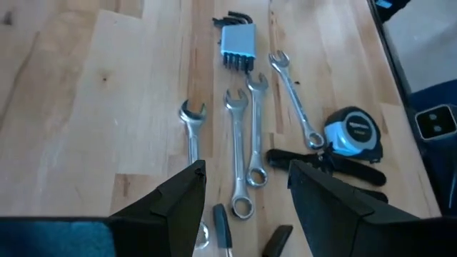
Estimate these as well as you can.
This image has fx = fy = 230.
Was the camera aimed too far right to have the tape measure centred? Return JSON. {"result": "no"}
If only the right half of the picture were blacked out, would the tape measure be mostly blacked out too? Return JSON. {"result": "yes"}
